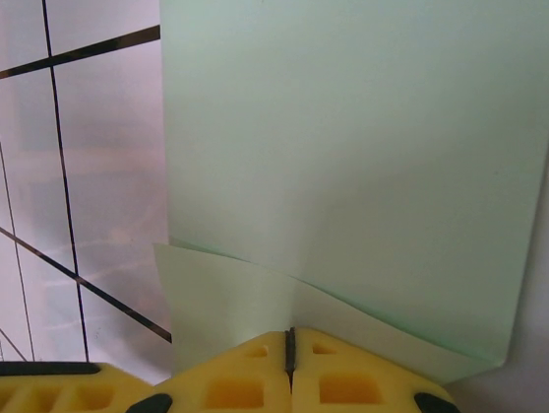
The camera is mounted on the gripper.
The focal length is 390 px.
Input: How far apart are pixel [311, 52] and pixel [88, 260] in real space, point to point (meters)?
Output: 0.15 meters
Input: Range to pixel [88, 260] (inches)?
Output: 7 inches
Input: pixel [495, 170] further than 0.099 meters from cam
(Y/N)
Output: N
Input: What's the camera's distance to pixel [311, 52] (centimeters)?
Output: 8 centimeters
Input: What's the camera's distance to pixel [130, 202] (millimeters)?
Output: 141 millimeters
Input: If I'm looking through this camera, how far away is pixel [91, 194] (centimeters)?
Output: 16 centimeters
